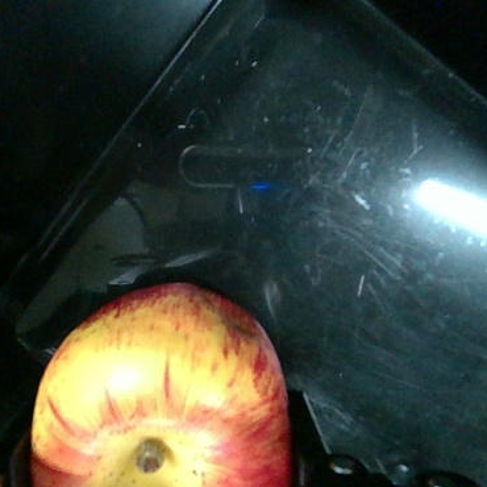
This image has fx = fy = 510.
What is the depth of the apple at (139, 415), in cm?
12.4
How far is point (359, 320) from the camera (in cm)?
17.0
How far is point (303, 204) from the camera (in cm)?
16.7
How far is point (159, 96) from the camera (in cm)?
16.7
